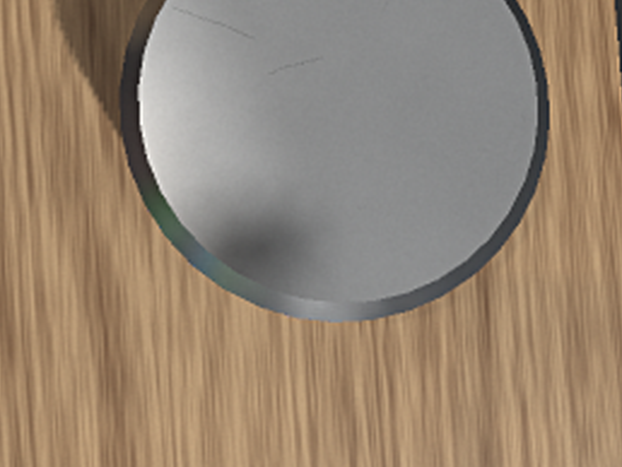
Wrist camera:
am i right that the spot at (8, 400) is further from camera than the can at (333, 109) yes
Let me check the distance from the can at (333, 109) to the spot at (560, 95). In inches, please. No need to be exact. 3 inches
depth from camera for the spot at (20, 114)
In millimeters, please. 191 millimeters
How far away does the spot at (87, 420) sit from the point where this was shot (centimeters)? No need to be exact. 19 centimeters
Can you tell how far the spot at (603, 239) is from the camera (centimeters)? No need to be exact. 20 centimeters
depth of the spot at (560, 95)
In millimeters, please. 199 millimeters
